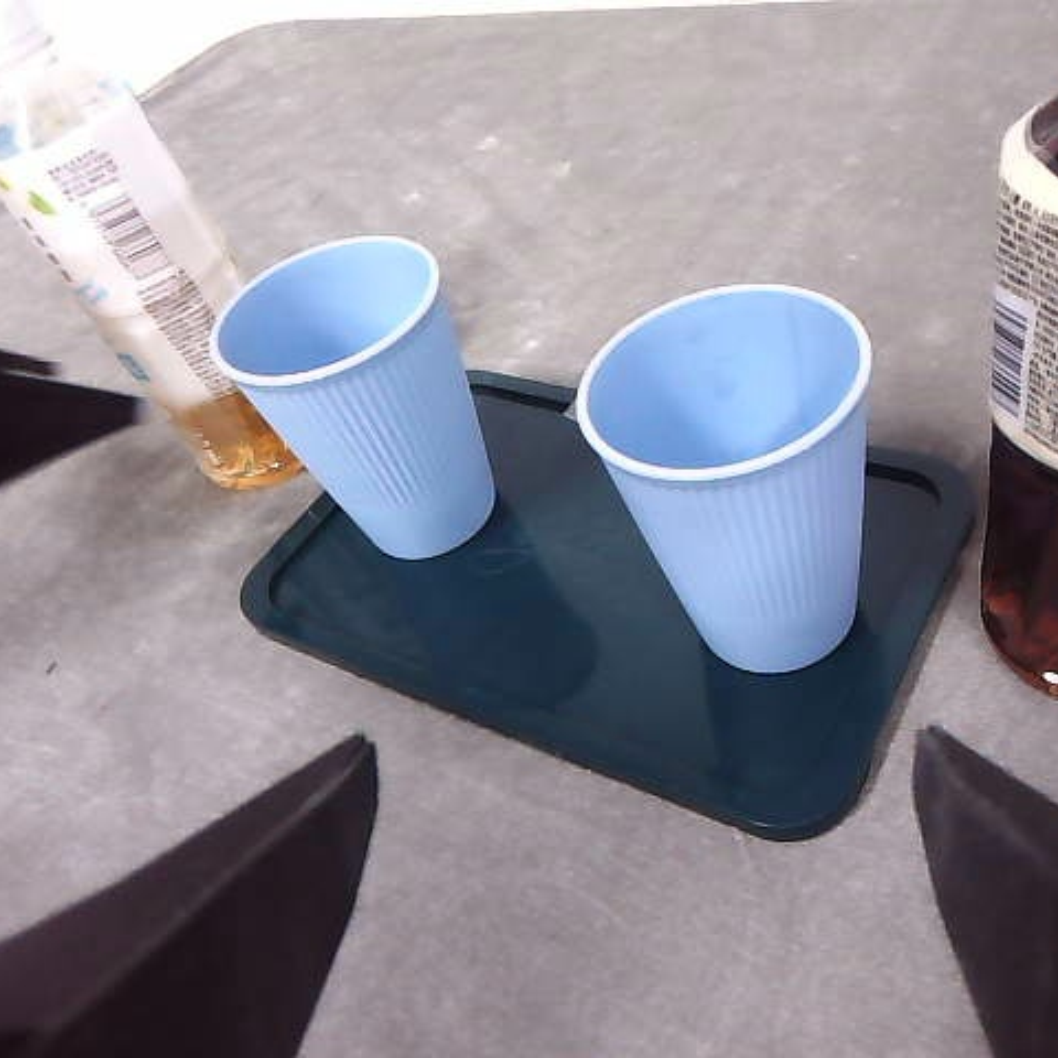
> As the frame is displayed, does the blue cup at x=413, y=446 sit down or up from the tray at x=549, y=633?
up
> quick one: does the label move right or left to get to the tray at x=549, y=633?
right
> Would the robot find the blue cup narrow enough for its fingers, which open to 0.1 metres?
yes
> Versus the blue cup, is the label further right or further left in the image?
left
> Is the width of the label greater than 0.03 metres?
yes
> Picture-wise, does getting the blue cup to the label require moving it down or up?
up
